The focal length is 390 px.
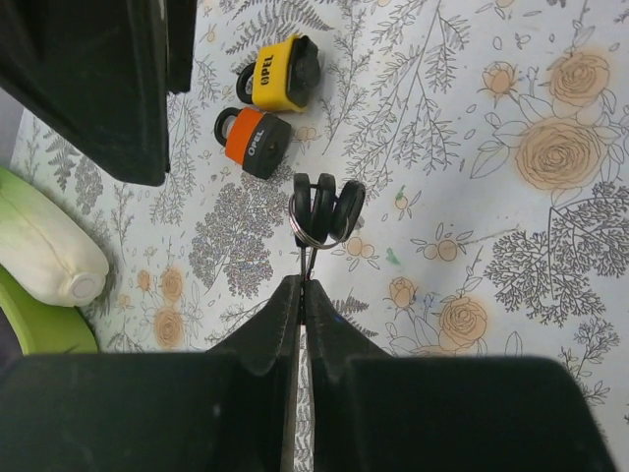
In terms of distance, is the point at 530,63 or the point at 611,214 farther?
the point at 530,63

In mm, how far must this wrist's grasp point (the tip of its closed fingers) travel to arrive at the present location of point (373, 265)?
117

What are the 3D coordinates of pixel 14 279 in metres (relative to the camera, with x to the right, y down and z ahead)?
(-0.284, 0.039, 0.369)

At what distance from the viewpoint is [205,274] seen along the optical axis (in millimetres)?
331

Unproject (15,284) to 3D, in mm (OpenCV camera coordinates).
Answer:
(-280, 43, 365)

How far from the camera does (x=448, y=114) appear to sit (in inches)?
9.33

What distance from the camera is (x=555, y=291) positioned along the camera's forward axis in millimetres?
206

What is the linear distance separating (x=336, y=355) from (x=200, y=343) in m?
0.281

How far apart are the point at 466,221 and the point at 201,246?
21.5 centimetres

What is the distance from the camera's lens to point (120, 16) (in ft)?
0.230

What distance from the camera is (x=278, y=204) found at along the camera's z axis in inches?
11.68

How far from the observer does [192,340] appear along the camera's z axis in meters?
0.336

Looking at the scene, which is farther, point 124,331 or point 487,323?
point 124,331

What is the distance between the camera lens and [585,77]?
203 mm

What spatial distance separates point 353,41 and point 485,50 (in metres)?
0.089

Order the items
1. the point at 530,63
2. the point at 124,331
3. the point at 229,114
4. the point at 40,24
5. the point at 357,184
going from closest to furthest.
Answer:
the point at 40,24, the point at 357,184, the point at 530,63, the point at 229,114, the point at 124,331

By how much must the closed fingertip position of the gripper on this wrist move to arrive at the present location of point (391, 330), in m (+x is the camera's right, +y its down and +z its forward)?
(0.056, 0.041, 0.100)

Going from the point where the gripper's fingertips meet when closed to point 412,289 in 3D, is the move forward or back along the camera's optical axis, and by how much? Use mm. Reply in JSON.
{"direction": "forward", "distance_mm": 95}

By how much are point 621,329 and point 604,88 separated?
0.407ft

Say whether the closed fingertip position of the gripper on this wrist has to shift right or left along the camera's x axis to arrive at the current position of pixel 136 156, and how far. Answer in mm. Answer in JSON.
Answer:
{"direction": "left", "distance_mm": 40}

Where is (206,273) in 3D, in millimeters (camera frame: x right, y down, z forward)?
(-86, 29, 330)

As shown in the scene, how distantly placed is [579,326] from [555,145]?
0.322 feet

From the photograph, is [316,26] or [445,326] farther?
[316,26]

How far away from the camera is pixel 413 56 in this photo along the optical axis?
24.9cm

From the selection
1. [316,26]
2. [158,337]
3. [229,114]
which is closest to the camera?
[316,26]

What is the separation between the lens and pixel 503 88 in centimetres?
22.2

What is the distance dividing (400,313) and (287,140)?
149 mm
